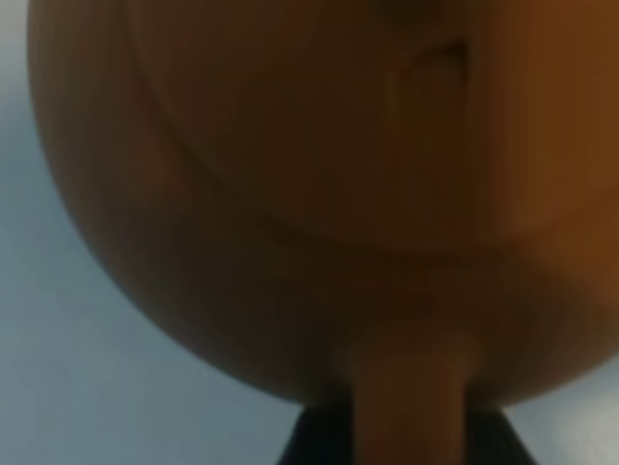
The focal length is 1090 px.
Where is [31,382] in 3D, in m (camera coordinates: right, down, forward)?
(-0.049, 0.026, 0.200)

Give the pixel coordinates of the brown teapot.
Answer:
(403, 65)

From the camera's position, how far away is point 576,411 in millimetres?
192

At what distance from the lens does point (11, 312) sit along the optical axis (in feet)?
0.66

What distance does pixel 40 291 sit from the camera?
19.9 centimetres

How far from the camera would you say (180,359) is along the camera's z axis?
197 mm

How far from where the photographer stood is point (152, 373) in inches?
7.79

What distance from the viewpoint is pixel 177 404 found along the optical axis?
19.8cm

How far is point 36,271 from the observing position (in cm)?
19.9

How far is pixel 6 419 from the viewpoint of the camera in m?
0.20
